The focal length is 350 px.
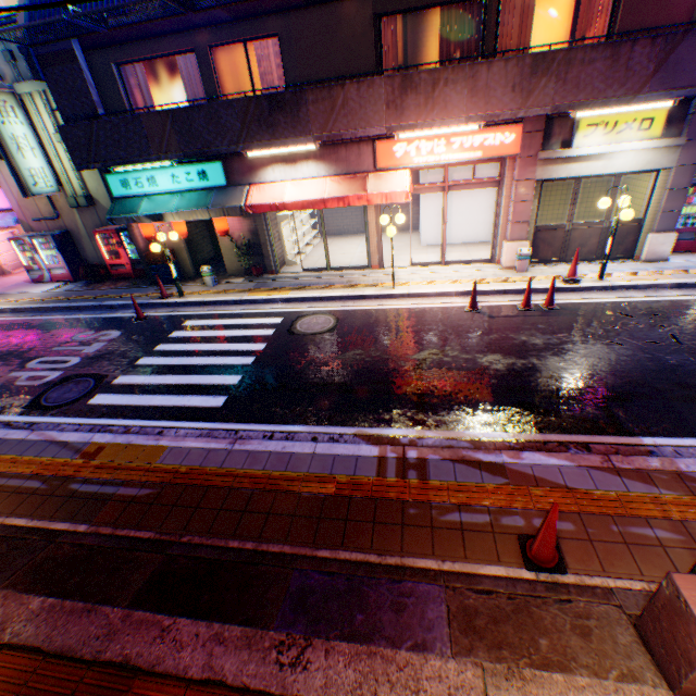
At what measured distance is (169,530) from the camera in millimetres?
4488

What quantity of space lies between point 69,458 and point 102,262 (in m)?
13.4

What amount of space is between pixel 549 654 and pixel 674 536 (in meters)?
2.13

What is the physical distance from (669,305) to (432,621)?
9.75m

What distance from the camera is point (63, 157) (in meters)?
13.8

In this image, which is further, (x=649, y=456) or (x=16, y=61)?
(x=16, y=61)

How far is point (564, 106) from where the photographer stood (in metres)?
8.40

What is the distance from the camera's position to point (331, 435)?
5.95m

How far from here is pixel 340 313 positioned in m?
10.2

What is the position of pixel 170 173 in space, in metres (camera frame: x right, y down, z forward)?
(-5.94, -5.83, 11.62)

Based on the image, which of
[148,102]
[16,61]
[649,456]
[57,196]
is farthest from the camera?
[57,196]

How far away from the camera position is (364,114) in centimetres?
909

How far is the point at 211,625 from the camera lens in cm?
330

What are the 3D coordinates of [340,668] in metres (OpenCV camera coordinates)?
(-0.06, 2.70, 2.94)

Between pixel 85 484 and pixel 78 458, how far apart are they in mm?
733

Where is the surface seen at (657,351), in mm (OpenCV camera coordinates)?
(6276, 77, 7059)

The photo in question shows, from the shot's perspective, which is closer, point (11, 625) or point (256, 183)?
point (11, 625)

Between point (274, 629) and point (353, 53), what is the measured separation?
1242cm

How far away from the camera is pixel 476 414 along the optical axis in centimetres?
603

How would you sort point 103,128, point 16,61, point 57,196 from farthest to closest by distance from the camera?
point 57,196, point 16,61, point 103,128

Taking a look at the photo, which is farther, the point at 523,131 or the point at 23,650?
the point at 523,131

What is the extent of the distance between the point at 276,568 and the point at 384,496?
154cm

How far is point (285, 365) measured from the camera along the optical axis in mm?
8055
